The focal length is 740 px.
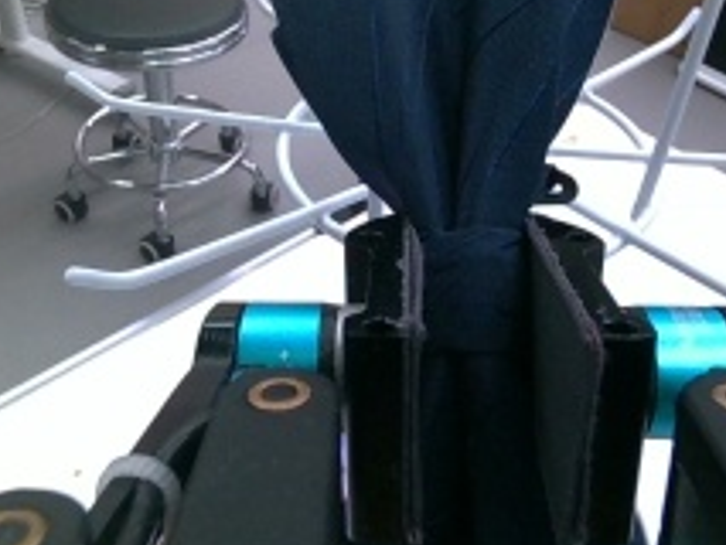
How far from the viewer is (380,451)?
0.083 m

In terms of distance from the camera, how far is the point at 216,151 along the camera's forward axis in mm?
1591

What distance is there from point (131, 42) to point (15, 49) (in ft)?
2.828

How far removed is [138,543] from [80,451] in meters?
0.337

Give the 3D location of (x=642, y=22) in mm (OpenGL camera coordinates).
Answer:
(842, 755, -2163)

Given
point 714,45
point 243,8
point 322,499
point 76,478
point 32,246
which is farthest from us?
point 714,45

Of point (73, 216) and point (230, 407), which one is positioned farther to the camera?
point (73, 216)

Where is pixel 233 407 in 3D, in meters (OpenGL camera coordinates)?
(-0.012, -0.013, -0.072)

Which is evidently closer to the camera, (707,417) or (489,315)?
(707,417)

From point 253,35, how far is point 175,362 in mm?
1825

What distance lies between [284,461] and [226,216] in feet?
4.711

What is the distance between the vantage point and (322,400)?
2.86 inches

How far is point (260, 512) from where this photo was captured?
58 mm

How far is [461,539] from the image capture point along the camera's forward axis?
0.089 m

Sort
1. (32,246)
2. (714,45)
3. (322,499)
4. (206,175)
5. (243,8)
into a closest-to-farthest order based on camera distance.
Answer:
1. (322,499)
2. (243,8)
3. (32,246)
4. (206,175)
5. (714,45)

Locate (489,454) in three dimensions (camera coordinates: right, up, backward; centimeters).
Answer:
(1.5, -2.2, -8.9)

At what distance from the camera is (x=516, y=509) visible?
0.086 m

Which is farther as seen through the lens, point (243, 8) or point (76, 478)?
point (243, 8)

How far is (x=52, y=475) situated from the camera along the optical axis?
0.363 meters

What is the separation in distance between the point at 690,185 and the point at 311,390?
56.3cm

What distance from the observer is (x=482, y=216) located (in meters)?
0.098

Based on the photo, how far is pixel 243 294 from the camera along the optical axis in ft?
1.507

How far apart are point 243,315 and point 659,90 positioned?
2139 millimetres
